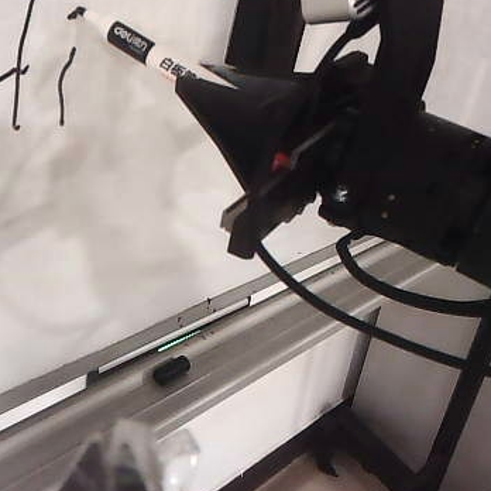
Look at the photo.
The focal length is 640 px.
Please estimate how far the marker at 141,47 lies ahead of the gripper tips along its pointing axis. (in cm) In the pointing direction, the distance still to close between the jaws and the marker at 141,47 is 27.2 centimeters.
